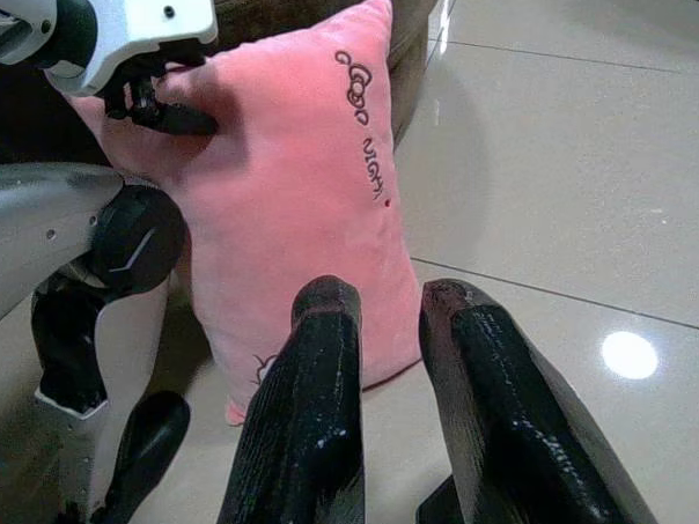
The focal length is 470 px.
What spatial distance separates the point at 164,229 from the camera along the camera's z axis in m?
0.38

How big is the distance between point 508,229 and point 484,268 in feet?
0.27

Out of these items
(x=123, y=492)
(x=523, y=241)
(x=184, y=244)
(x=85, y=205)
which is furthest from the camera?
(x=523, y=241)

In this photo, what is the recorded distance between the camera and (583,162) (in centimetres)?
75.3

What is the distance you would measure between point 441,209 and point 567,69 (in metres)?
0.41

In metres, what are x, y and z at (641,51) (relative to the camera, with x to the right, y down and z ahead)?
(0.556, -0.400, 0.874)

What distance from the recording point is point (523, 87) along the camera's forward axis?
847 millimetres

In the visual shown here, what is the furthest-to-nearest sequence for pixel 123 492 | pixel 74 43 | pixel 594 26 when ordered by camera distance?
1. pixel 594 26
2. pixel 123 492
3. pixel 74 43

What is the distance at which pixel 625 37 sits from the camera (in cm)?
89.8

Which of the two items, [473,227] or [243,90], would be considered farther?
[473,227]

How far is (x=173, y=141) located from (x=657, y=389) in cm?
58.8

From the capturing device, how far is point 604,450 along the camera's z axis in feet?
0.20

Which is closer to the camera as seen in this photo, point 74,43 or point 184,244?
point 74,43

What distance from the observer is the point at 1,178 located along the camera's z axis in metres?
0.28

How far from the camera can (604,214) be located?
0.70 m

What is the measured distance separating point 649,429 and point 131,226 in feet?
1.87

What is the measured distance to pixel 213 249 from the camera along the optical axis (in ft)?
1.34

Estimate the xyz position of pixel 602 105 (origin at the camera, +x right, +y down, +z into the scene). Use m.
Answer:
(0.446, -0.275, 0.811)

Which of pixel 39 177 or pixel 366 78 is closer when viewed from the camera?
pixel 39 177

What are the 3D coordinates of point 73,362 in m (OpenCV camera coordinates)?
(-0.227, 0.083, 0.387)

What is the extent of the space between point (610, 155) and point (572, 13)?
39.7 centimetres

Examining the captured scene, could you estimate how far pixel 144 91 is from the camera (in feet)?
0.99

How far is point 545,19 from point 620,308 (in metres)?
0.66
